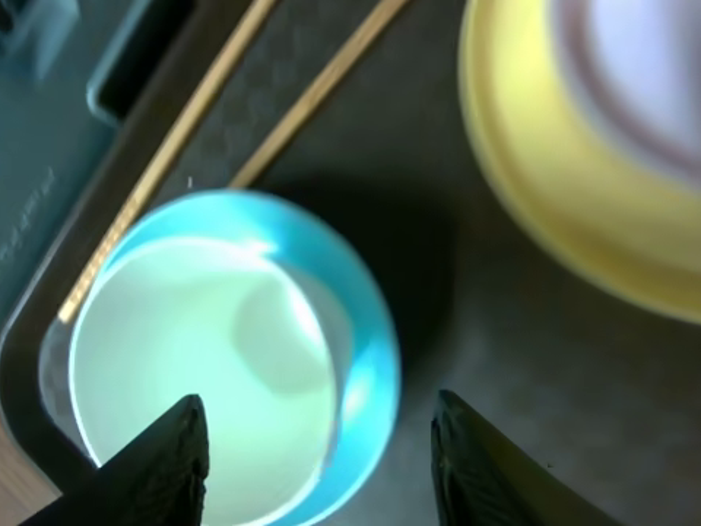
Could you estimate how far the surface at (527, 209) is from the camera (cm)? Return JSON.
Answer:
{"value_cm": 17.5}
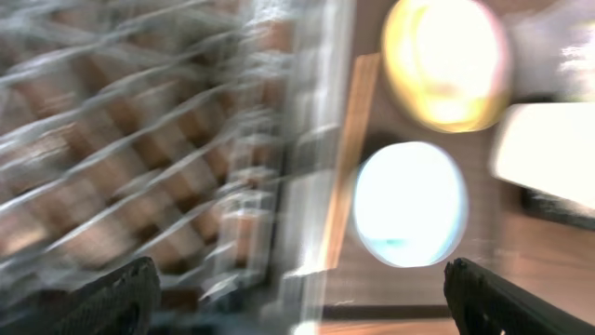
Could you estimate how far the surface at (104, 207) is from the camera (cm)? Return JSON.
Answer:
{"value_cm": 22.9}
